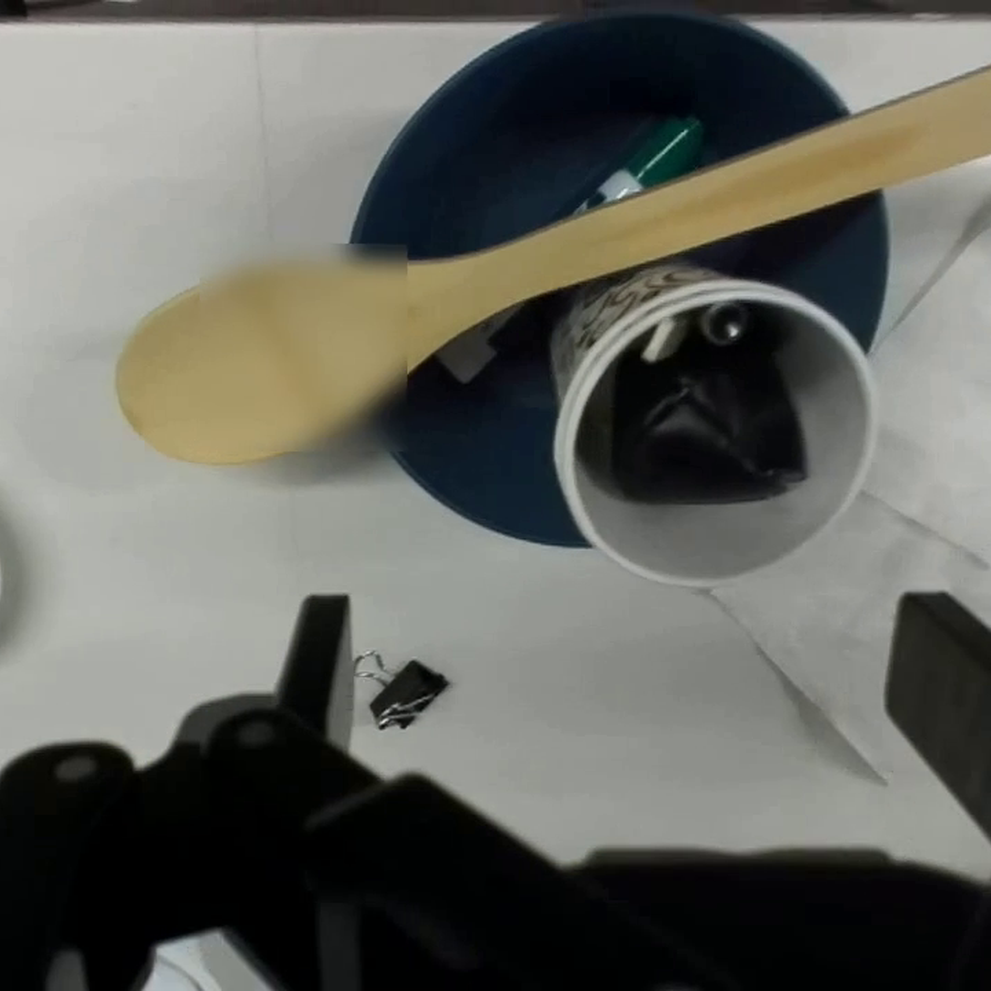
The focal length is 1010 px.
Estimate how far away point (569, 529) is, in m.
0.375
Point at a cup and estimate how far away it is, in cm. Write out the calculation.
Location: (684, 545)
Opposite edges: (555, 428), (875, 420)
Span in pixels = sqrt((875 - 555)^2 + (428 - 420)^2) = 320 px
Physical span: about 8.9 cm
Distance from the camera = focal length * physical span / span in pixels = 1010 * 8.9 / 320 = 28.1 cm
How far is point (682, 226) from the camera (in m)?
0.308
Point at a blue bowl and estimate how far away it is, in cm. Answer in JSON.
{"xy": [519, 135], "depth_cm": 36.1}
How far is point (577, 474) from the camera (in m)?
0.300
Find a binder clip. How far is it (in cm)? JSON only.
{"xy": [414, 683], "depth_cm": 46.6}
